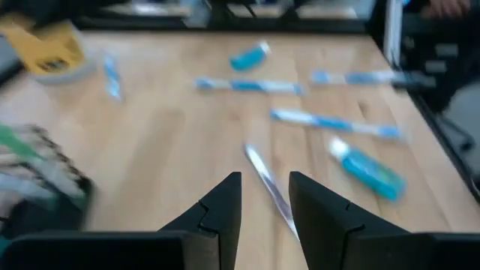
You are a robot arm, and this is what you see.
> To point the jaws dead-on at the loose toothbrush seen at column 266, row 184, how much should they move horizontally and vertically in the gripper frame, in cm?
It's 1.8 centimetres right and 9.4 centimetres down in the gripper's frame.
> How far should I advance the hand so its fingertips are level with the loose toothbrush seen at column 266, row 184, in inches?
About 6.0 inches along the axis.
